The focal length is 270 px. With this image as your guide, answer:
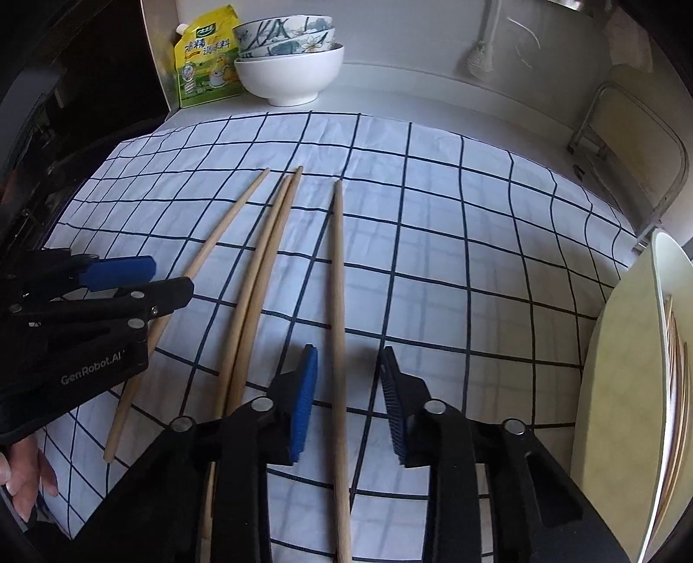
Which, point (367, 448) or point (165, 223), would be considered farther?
point (165, 223)

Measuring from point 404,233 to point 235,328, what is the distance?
11.6 centimetres

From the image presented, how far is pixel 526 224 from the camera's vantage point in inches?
6.91

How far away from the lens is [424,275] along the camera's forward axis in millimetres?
150

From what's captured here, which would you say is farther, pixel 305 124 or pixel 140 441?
pixel 305 124

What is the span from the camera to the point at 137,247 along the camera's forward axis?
158mm

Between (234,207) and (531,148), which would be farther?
(531,148)

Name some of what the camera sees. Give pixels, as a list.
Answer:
- white tray (614,368)

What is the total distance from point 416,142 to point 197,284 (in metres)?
0.200

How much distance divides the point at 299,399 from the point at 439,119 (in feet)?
1.094

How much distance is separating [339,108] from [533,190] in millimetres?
233

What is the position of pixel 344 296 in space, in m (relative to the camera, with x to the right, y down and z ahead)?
(-0.002, 0.001, 0.142)

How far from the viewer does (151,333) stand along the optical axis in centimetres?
12.7

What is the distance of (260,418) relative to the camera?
7.0 centimetres

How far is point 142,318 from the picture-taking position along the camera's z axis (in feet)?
0.277

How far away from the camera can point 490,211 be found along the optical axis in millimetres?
179

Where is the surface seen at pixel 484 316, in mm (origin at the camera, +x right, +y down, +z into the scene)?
(78, 12, 139)

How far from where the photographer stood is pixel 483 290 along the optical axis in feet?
0.480
